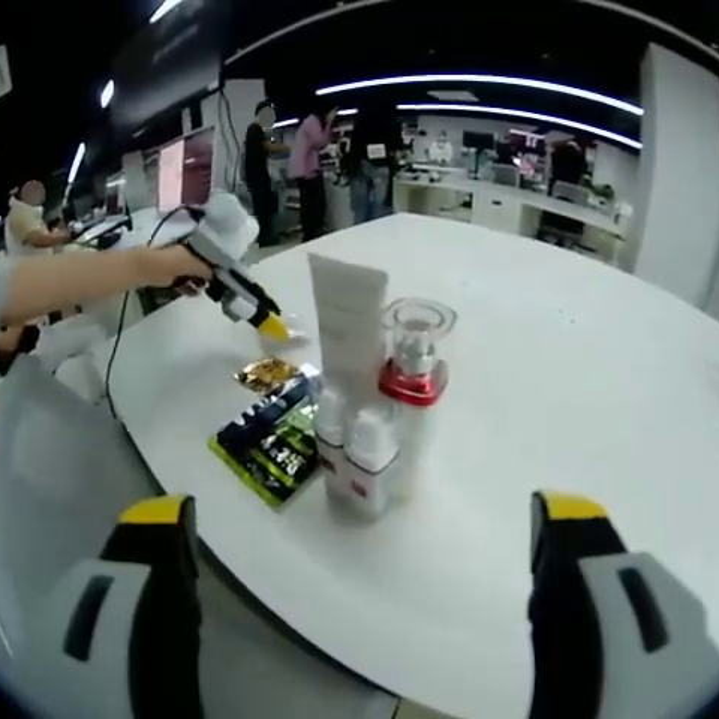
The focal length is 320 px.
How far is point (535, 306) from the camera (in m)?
0.525
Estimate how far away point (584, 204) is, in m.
2.425
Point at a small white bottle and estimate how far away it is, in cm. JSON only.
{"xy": [372, 442], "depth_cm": 17.7}
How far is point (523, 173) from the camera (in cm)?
344.6
